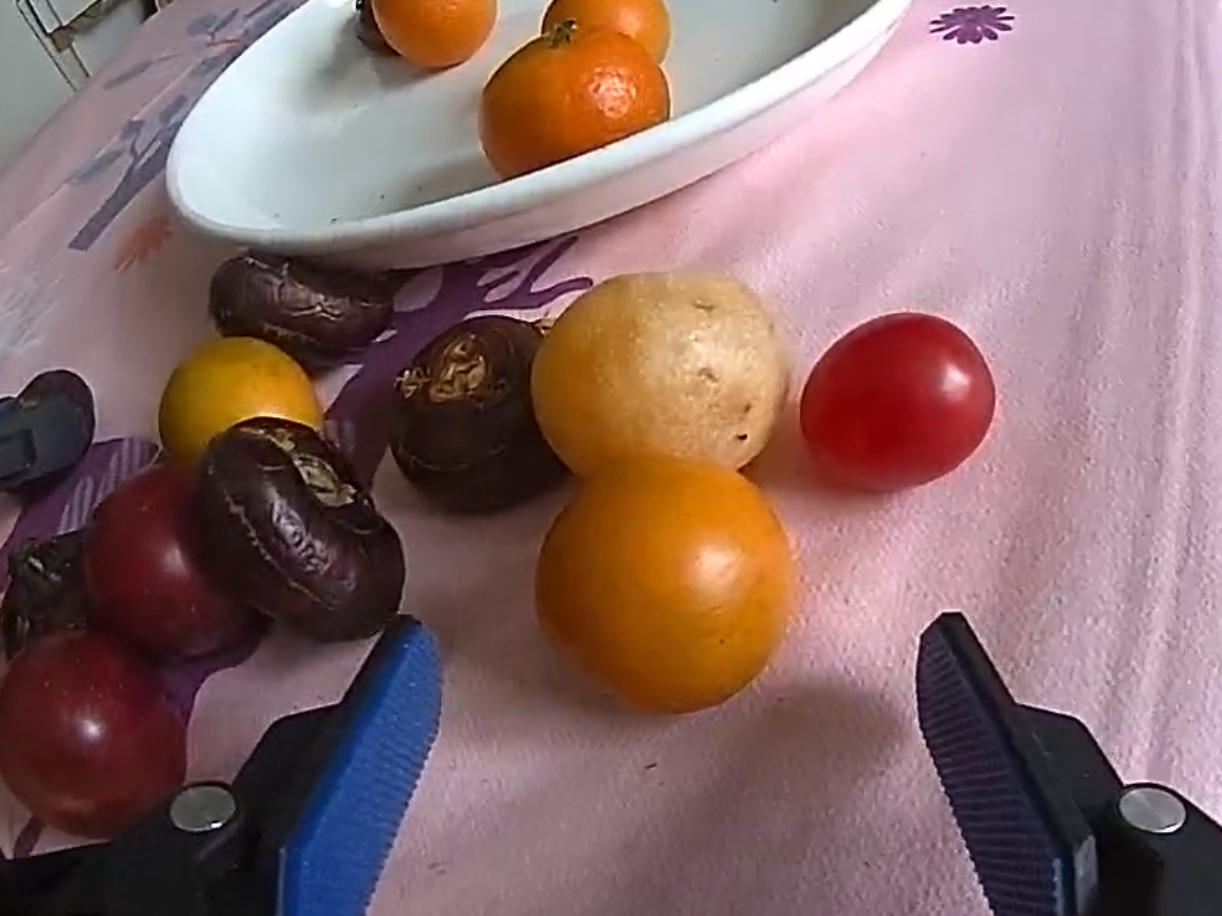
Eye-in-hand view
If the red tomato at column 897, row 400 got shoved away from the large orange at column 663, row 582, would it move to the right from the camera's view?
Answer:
yes
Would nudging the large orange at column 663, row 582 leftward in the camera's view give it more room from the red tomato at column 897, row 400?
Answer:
yes
